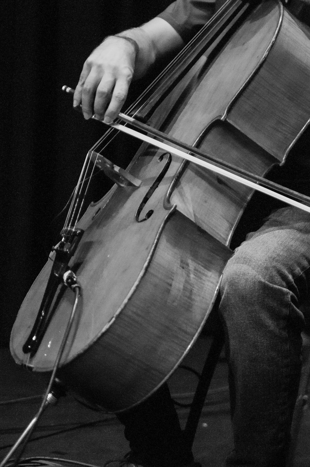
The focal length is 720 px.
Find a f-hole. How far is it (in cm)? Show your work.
Position in the image: (153, 188)
Edges: (138, 221), (169, 152)
Span in pixels = √((169 - 138)² + (221 - 152)²) = 76 px
Actual span ≈ 13.0 cm
Distance from the camera = focal length · actual span / span in pixels = 720 · 13.0 / 76 = 123.2 cm
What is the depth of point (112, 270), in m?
1.13
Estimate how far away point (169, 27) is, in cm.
151.3
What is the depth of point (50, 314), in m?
1.18
